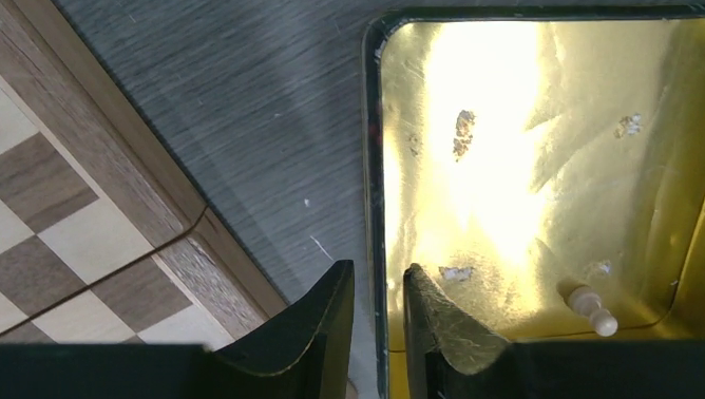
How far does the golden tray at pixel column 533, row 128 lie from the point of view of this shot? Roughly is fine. 8 inches
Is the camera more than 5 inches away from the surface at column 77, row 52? Yes
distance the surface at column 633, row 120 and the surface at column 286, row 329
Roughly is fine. 7 inches
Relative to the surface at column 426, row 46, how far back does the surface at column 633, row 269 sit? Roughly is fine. 2 inches
